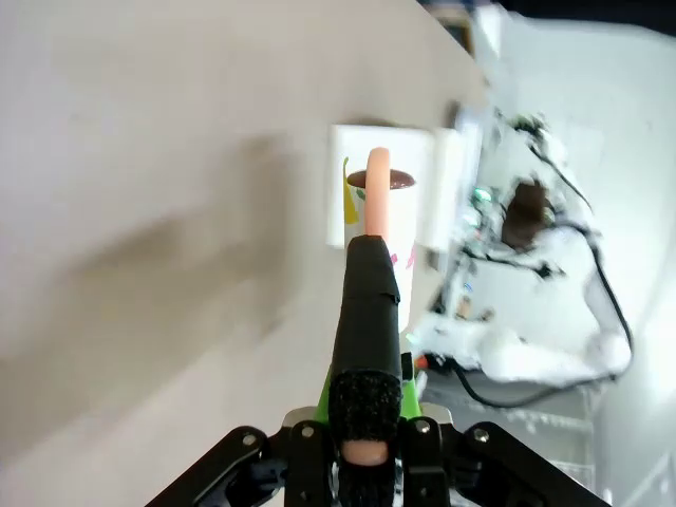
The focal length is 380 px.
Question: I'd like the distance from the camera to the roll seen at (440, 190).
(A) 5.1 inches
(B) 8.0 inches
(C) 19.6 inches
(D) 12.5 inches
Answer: D

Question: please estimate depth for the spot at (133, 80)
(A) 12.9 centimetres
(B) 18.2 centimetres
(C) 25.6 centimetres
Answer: A

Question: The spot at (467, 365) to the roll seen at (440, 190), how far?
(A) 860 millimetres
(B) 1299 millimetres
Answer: A

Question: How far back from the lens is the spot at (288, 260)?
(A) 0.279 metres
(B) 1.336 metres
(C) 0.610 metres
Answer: A

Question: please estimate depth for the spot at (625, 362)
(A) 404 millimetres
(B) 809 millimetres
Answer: B

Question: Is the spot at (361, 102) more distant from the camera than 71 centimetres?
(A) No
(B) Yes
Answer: A

